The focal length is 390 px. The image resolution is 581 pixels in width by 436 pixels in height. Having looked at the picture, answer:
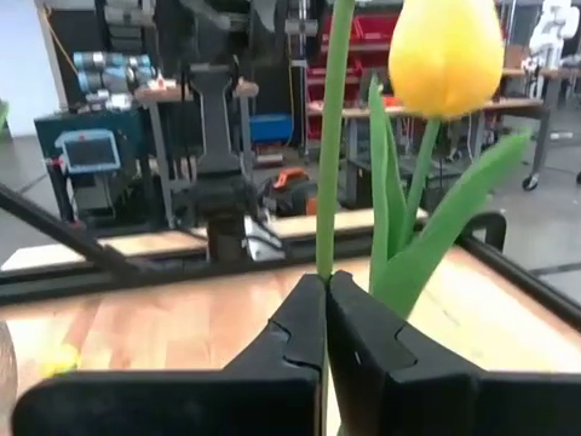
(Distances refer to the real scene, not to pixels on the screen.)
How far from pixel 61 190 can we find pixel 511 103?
10.934ft

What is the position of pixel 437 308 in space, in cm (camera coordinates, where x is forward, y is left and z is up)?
(47.1, -17.8, -11.0)

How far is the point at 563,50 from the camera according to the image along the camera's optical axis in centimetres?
310.5

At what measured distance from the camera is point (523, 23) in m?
4.09

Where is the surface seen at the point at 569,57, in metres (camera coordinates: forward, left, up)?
(3.079, -2.226, 1.280)

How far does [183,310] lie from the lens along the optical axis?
1.600 ft

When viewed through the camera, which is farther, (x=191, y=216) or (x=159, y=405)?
(x=191, y=216)

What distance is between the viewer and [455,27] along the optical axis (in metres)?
0.11

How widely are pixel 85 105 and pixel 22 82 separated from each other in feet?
7.80

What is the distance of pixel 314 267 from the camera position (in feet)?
1.91

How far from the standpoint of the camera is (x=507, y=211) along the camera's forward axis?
2897 mm

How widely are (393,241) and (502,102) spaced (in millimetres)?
3472

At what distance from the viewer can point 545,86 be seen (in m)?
3.17

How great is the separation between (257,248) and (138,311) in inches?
7.29

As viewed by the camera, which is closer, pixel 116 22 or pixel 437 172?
pixel 116 22

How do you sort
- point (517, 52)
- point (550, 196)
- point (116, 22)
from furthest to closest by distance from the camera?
point (517, 52) → point (550, 196) → point (116, 22)

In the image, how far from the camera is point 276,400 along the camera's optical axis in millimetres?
34
